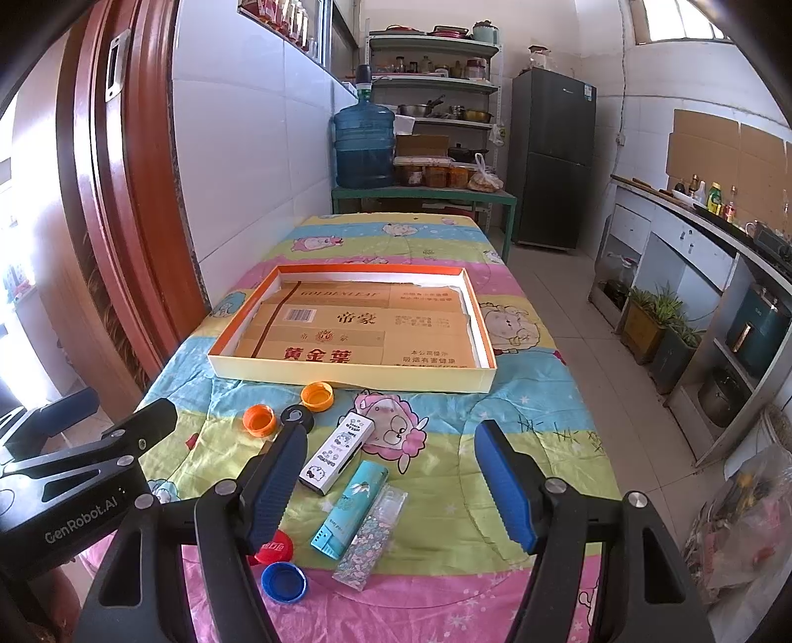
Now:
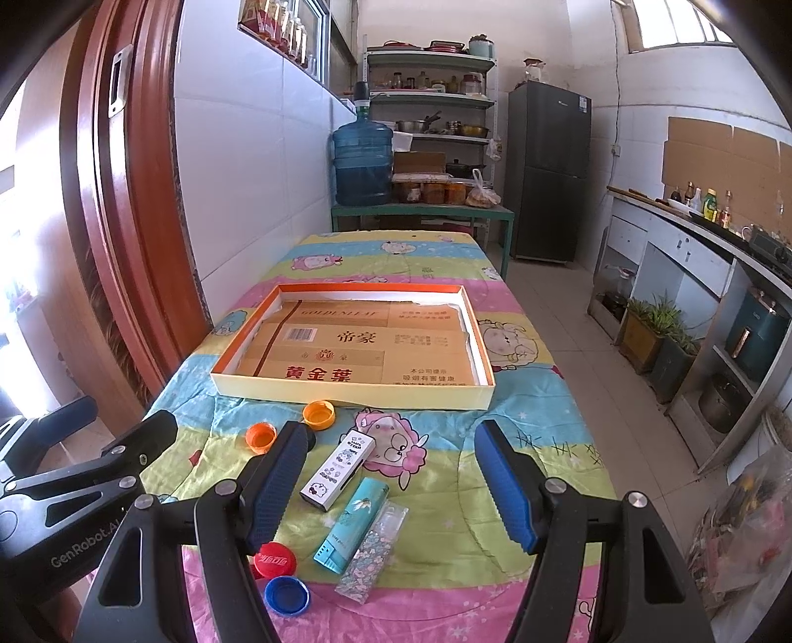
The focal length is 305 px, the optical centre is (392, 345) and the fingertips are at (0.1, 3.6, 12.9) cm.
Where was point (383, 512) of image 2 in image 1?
[382, 496]
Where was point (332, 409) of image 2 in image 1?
[331, 391]
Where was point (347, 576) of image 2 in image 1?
[345, 563]
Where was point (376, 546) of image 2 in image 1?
[375, 531]
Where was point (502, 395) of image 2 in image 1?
[504, 379]
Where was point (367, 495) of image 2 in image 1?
[365, 479]
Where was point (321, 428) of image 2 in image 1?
[319, 409]
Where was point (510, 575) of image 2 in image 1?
[510, 563]
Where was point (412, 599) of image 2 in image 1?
[411, 586]
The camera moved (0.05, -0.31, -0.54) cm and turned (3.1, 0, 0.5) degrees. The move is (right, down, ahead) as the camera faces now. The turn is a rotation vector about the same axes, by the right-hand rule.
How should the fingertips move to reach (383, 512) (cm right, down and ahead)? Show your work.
Same point in image 1: (382, 496)
Lens distortion: too large to triangulate
Estimated depth ≈ 19.3 cm
Right of the camera ≈ -0.7 cm
Down from the camera ≈ 11.8 cm
From the fingertips = (right, down, depth) − fingertips = (-0.7, 11.8, 19.3) − (0.1, 3.6, 12.9) = (-0.8, 8.2, 6.4) cm
Between the fingers? no
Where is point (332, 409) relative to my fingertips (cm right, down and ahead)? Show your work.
Same point in image 1: (331, 391)
Lens distortion: small
Corrected for the turn = (331, 391) rotated by (-3.1, 0, -0.5) degrees = (331, 409)
Shift in x = 331 − 332 = -1 px, too small to triangulate
Estimated depth ≈ 28.3 cm
Right of the camera ≈ -5.8 cm
Down from the camera ≈ 6.1 cm
From the fingertips = (right, down, depth) − fingertips = (-5.8, 6.1, 28.3) − (0.1, 3.6, 12.9) = (-5.9, 2.5, 15.4) cm
Between the fingers? no
